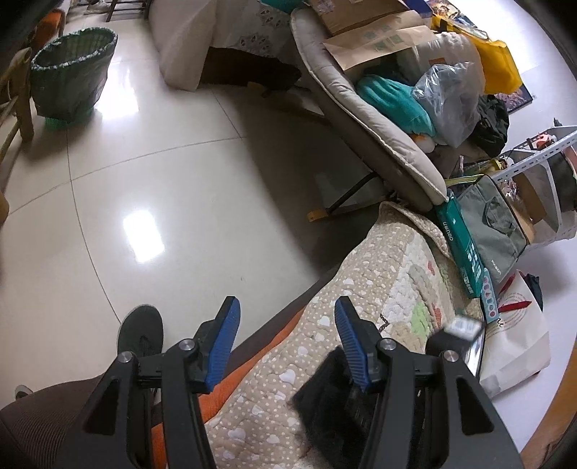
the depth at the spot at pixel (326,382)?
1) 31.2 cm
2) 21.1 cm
2) 21.1 cm

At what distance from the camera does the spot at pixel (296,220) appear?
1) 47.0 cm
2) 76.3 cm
2) 76.3 cm

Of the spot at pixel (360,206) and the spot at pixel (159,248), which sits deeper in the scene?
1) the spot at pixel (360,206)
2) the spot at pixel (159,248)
1) the spot at pixel (360,206)

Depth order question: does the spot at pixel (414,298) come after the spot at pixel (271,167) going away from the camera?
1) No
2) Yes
1) No

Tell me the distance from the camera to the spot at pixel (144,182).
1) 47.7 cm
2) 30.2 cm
1) 47.7 cm

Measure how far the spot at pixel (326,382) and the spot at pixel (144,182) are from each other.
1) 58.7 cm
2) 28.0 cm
1) 58.7 cm

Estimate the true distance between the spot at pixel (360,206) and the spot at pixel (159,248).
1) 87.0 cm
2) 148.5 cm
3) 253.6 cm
1) 87.0 cm

